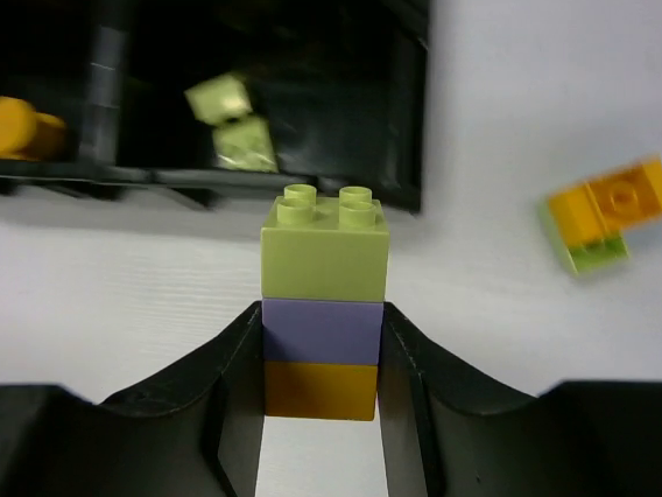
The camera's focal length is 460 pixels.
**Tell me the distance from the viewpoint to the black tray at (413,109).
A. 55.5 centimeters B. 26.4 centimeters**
B

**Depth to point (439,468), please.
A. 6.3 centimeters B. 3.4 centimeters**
A

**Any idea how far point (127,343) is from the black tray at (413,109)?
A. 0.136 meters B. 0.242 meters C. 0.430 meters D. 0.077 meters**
B

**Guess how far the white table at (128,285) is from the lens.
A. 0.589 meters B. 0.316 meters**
B

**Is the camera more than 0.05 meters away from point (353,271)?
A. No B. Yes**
B

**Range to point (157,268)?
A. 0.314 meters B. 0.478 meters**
A

